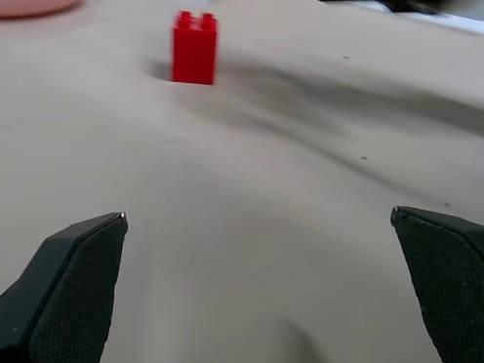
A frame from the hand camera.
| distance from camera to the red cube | 25 cm |
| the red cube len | 4 cm |
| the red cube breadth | 3 cm |
